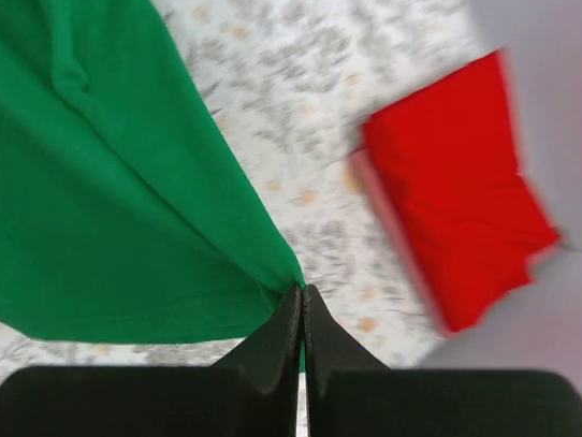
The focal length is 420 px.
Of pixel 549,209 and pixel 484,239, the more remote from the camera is pixel 549,209.
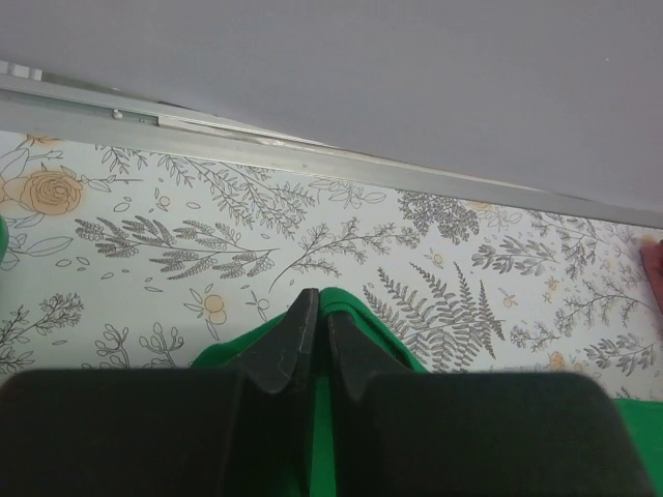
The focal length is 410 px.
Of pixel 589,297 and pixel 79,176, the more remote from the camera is pixel 589,297.
